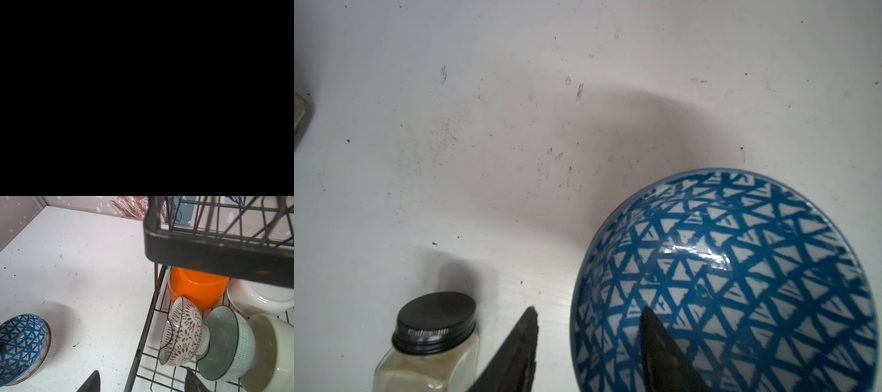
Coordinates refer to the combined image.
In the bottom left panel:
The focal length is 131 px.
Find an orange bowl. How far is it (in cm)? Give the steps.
Location: (197, 288)
Endpoints: (167, 285), (221, 295)
Size in the image = sqrt((221 - 167)**2 + (295 - 285)**2) = 55 px
True size ~ 10.4 cm
Distance = focal length * true size / size in the image = 131 * 10.4 / 55 = 24.8 cm
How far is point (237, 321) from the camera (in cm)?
17.3
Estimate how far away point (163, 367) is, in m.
0.262
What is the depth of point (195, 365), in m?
0.257
